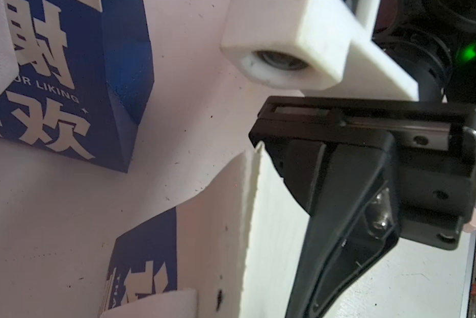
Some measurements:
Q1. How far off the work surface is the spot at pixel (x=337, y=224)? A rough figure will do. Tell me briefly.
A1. It's 9 inches up.

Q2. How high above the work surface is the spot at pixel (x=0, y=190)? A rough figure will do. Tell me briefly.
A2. Its height is 0 inches.

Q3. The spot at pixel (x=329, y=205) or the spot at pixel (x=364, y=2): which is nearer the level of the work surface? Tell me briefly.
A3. It's the spot at pixel (x=329, y=205).

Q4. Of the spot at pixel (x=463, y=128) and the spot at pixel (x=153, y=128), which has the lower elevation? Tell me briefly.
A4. It's the spot at pixel (x=153, y=128).

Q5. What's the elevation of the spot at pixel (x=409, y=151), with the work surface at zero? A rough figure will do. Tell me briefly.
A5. Its height is 9 inches.

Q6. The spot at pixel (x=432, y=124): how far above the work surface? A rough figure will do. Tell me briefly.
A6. Its height is 10 inches.

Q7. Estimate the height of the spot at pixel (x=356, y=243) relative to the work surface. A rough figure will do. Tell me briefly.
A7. Its height is 8 inches.

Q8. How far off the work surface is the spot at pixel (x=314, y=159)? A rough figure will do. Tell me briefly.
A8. Its height is 9 inches.

